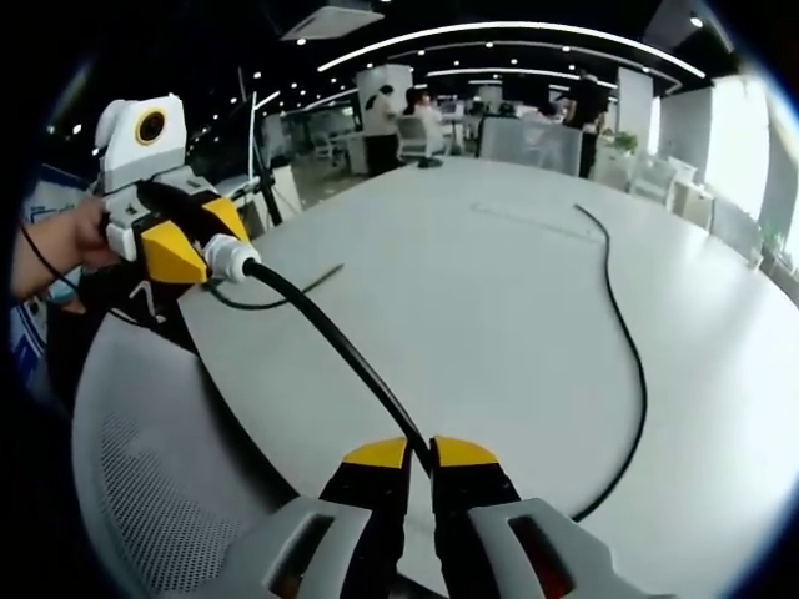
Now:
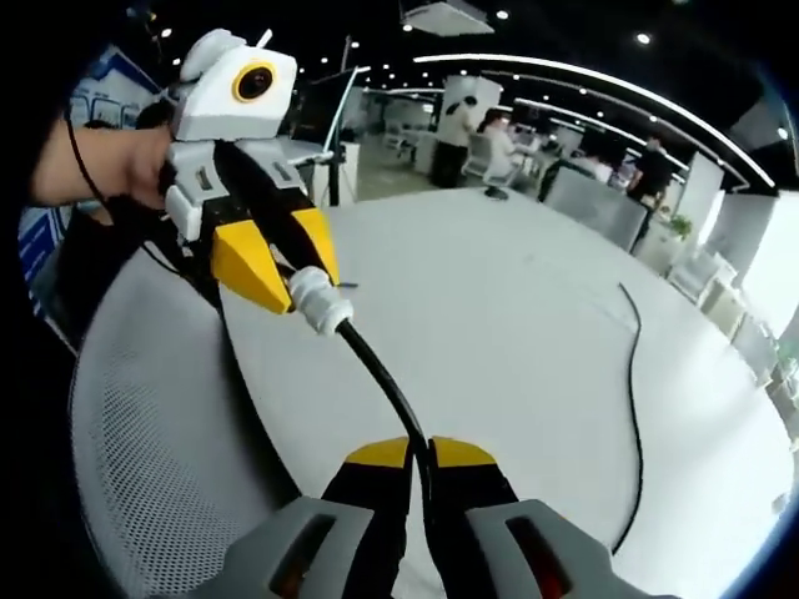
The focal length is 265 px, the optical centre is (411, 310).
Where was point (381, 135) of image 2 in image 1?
[311, 151]
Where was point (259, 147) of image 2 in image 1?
[172, 175]
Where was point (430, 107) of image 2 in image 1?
[349, 110]
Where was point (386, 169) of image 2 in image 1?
[325, 181]
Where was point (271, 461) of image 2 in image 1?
[272, 474]
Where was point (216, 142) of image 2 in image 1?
[137, 184]
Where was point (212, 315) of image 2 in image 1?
[188, 357]
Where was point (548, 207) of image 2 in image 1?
[484, 159]
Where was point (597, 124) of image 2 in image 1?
[515, 72]
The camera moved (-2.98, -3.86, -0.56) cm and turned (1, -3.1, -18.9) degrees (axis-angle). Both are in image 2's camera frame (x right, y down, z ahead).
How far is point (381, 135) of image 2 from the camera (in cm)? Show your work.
In image 1: (311, 151)
Lens distortion: too large to triangulate
Depth by eye ≈ 436.5 cm
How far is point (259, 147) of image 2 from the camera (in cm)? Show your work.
In image 1: (172, 175)
Lens distortion: too large to triangulate
Depth by eye ≈ 13.2 cm
